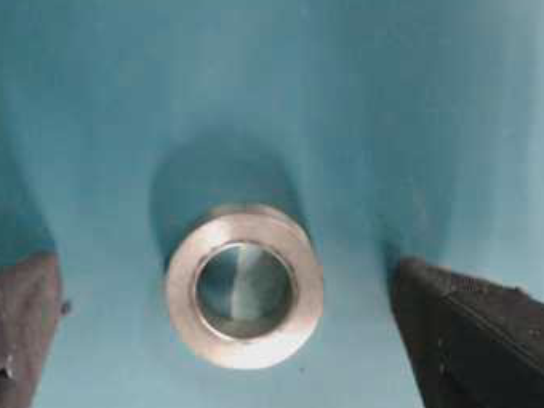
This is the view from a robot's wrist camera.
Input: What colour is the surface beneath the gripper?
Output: The surface is blue.
Input: So how far away from us is the small silvery metal washer at column 242, row 285 in this picture? (in m)
Output: 0.163 meters.
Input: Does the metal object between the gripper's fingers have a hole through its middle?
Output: Yes, it has a round hole through its middle.
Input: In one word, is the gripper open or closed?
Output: Open
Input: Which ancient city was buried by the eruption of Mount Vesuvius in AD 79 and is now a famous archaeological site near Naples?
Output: The city was Pompeii.
Input: How far away from the viewer does the spot at pixel column 178, row 23 sit? (in m)
Output: 0.156 meters.
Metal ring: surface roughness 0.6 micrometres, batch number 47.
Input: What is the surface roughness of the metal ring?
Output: 0.6 micrometres
